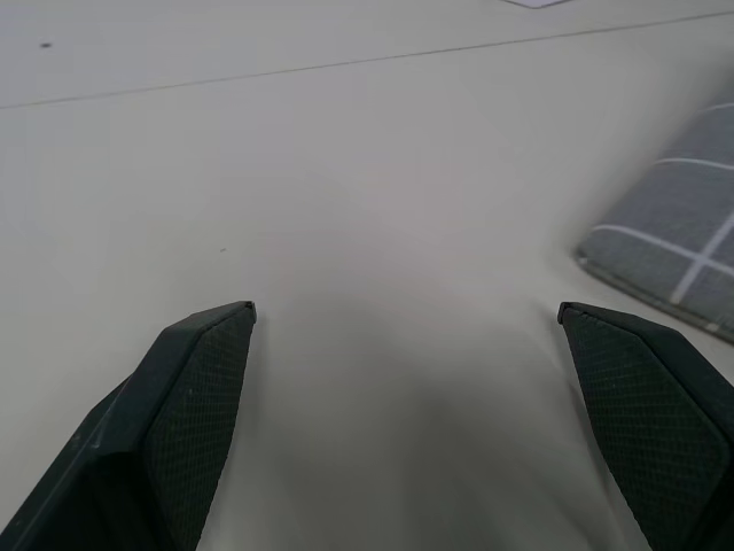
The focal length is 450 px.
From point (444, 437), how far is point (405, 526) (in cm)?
1.9

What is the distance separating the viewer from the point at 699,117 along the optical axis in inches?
6.41

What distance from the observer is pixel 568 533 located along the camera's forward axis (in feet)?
0.280

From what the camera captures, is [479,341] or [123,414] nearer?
[123,414]

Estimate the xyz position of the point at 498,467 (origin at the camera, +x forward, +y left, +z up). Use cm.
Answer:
(9.3, -2.7, -3.9)

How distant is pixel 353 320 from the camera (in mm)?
116

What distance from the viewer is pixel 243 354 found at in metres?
0.091

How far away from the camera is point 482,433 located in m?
0.097

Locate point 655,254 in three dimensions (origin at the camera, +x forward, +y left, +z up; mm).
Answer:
(116, -74, 6)

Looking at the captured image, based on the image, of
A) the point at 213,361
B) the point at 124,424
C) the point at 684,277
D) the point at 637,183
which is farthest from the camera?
the point at 637,183

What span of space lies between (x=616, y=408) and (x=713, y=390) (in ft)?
0.063

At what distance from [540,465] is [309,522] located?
0.157 feet

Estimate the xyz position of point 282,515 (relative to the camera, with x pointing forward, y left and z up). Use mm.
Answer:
(86, 16, -45)

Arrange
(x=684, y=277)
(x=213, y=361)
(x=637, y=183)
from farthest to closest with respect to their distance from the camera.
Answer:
(x=637, y=183) > (x=684, y=277) > (x=213, y=361)

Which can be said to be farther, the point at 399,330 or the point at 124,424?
the point at 399,330

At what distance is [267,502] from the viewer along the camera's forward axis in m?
0.087

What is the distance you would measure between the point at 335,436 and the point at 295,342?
26mm

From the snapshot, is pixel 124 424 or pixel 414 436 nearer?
pixel 124 424

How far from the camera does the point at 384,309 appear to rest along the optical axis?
0.118m

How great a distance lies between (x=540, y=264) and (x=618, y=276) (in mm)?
20

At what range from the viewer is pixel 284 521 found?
85 mm

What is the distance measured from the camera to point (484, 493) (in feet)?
0.295
